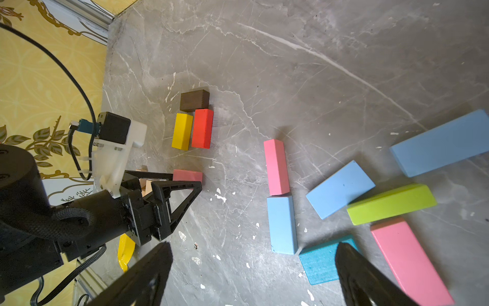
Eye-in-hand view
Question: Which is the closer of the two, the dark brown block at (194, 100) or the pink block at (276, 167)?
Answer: the pink block

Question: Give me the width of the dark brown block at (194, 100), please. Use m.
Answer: 0.032 m

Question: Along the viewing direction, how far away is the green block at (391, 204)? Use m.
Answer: 0.142 m

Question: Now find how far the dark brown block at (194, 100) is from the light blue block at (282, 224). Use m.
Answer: 0.231 m

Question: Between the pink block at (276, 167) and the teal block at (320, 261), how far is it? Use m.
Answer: 0.101 m

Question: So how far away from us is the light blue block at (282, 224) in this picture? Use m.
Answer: 0.202 m

